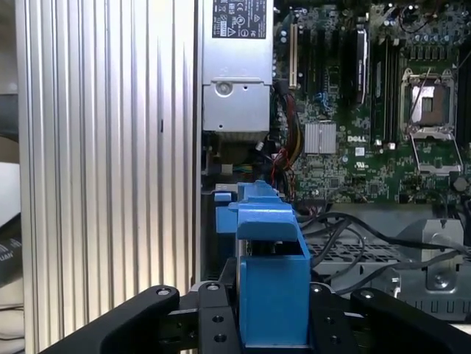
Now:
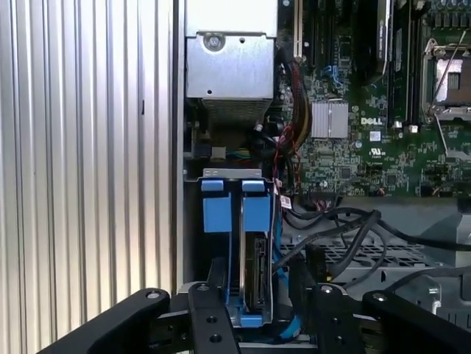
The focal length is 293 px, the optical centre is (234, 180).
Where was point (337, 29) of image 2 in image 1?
[327, 61]
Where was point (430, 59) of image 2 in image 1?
[407, 86]
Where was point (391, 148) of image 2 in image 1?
[374, 162]
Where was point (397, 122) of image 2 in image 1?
[377, 140]
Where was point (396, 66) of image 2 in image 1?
[376, 93]
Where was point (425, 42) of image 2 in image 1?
[402, 71]
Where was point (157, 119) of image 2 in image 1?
[173, 136]
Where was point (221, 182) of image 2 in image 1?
[230, 194]
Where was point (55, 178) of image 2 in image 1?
[88, 186]
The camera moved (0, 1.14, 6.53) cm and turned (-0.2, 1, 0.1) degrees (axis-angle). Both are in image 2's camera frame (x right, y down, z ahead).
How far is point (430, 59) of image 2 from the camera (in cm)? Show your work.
In image 1: (407, 86)
Lens distortion: small
Without the rotation = (407, 86) rotated by (0.2, -1, -0.1) degrees = (400, 86)
Disparity in x = 400 - 430 = -30 px
Pixels from centre = 400 - 234 = 166 px
Depth = (focal length × move right - pixels from centre × move ahead) / disparity = (293 × 0 - 166 × 6.53) / (-30) = (0 - 1083.98) / (-30) = -1083.98 / (-30) = 36.1 cm
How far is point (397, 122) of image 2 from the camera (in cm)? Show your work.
In image 1: (377, 140)
Lens distortion: small
Without the rotation = (377, 140) rotated by (0.2, -1, -0.1) degrees = (371, 139)
Disparity in x = 371 - 397 = -26 px
Pixels from centre = 371 - 234 = 137 px
Depth = (focal length × move right - pixels from centre × move ahead) / disparity = (293 × 0 - 137 × 6.53) / (-26) = (0 - 894.61) / (-26) = -894.61 / (-26) = 34.4 cm
